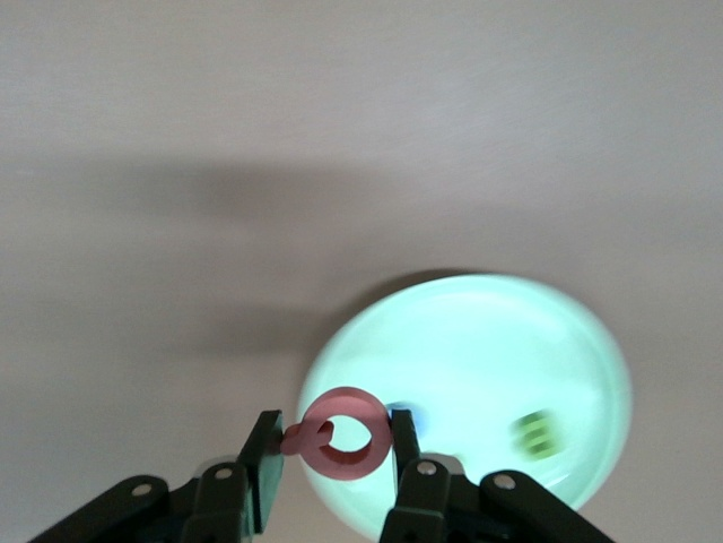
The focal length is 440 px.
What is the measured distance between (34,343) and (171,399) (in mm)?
93

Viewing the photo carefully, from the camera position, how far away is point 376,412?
14.7cm

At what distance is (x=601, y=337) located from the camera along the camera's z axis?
0.917 ft

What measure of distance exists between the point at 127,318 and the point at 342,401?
19.3 cm

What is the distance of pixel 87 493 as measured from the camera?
1.014 feet

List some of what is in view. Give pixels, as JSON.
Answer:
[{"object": "red letter", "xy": [340, 432]}]

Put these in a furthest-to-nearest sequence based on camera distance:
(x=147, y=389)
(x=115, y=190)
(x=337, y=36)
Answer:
(x=147, y=389) > (x=115, y=190) > (x=337, y=36)

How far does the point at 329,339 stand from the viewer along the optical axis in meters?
0.280

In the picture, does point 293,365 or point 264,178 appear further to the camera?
point 293,365

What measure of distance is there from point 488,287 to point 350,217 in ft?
0.299

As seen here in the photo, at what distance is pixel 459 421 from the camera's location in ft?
0.957

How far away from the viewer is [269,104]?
243 millimetres

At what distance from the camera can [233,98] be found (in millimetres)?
242

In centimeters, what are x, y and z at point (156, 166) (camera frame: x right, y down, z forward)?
(-12.0, -6.2, 25.1)

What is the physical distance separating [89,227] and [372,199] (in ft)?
0.559

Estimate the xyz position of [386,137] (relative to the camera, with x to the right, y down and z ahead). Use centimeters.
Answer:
(1.3, -7.7, 24.8)

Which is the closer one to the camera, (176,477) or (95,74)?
(95,74)

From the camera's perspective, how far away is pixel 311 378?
26.2 cm
